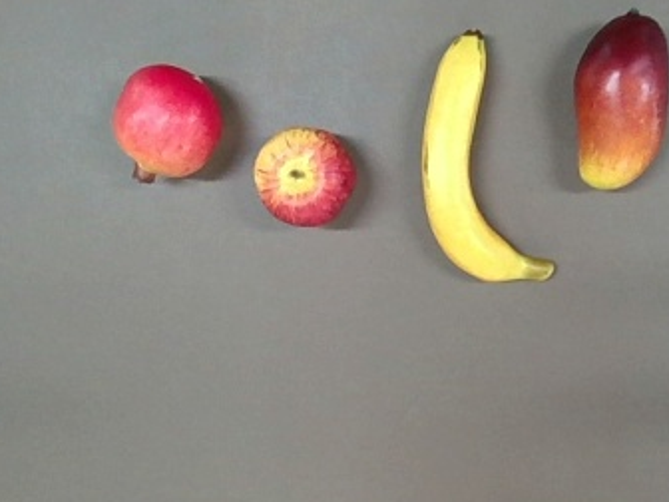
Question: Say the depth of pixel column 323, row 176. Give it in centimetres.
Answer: 56.8 centimetres

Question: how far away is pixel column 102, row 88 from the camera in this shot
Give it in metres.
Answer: 0.661 metres

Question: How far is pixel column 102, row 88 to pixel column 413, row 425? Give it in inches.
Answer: 14.5 inches

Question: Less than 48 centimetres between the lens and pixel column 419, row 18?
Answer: no

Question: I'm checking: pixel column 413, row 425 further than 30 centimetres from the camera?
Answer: yes

